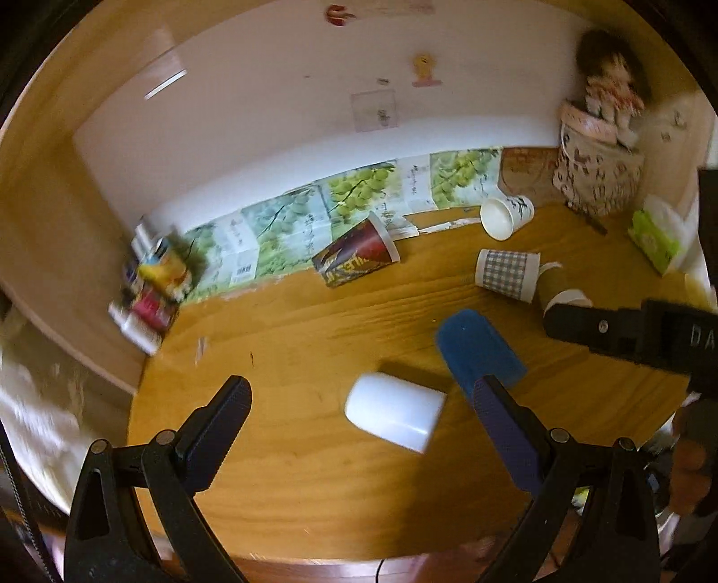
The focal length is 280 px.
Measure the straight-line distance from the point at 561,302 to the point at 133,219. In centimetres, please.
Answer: 74.4 centimetres
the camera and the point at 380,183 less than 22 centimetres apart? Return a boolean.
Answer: false
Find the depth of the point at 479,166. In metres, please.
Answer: 0.461 metres
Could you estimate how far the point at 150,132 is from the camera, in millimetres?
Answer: 301 millimetres
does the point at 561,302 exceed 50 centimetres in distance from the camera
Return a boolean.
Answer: false
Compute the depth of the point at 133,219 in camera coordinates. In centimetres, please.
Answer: 41.4 centimetres
